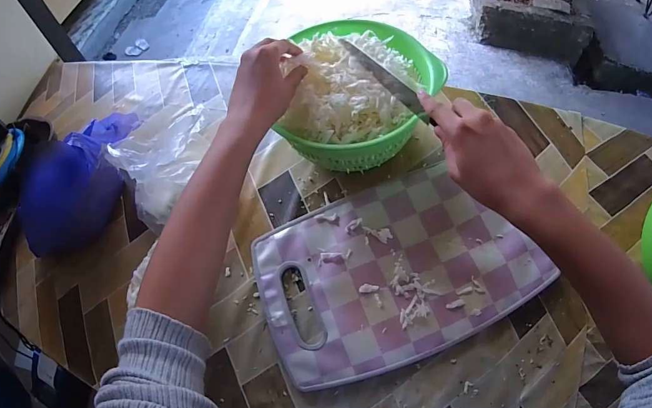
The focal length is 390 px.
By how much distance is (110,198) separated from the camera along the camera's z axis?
1.810ft

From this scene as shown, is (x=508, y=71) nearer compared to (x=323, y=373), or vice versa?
(x=323, y=373)

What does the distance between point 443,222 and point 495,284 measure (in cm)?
10.3

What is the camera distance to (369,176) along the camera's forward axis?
52.7cm

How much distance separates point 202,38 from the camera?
3.224 m

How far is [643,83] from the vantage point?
5.930 feet

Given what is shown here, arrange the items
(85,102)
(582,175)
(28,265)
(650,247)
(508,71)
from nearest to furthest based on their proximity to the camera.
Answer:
(650,247) < (582,175) < (28,265) < (85,102) < (508,71)

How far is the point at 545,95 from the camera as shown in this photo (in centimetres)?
175.4

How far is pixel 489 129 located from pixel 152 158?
360mm

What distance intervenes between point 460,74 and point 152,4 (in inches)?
181.85

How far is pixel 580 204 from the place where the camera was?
46.1cm

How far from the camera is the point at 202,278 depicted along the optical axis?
0.297 meters

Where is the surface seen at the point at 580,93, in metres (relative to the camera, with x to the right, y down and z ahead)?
(1.483, -0.625, 1.809)

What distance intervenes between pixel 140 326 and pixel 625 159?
69.0 centimetres

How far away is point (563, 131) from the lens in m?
0.514

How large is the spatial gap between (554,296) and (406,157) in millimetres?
280

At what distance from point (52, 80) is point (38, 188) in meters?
0.590

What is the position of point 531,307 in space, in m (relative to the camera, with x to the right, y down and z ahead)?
(0.254, 0.129, 0.414)

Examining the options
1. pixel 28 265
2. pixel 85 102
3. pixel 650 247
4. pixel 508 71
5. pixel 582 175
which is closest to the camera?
pixel 650 247

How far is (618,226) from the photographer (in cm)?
43.7

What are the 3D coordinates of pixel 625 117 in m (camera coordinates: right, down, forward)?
(1.586, -0.442, 1.536)

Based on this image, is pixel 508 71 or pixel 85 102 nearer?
pixel 85 102

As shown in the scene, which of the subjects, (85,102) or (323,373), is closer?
(323,373)
